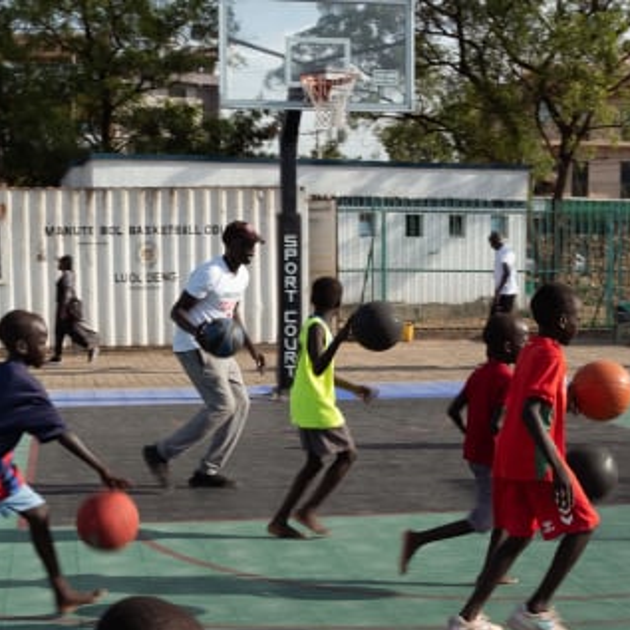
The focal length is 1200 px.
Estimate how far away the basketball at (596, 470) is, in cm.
580.5
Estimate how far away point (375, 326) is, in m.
7.246
